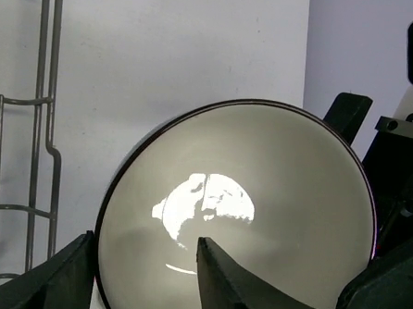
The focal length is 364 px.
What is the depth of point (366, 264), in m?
0.17
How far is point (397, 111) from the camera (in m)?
0.22
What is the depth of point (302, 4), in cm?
71.8
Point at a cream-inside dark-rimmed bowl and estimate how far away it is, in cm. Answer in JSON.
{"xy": [273, 215], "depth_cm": 18.0}
